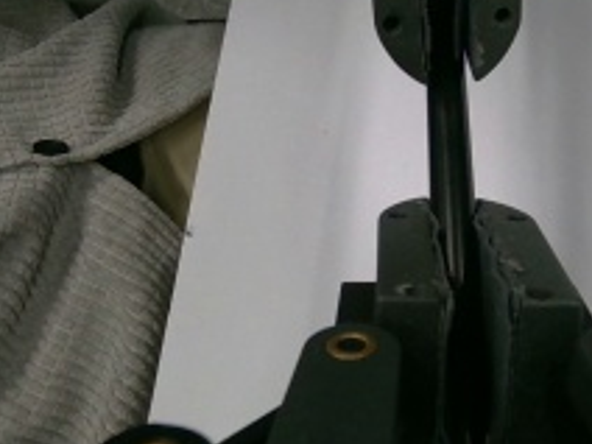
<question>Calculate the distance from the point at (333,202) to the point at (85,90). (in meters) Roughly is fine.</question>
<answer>I'd say 0.16 meters.</answer>
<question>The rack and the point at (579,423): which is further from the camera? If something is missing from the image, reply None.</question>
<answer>None</answer>
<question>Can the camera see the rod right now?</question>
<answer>yes</answer>
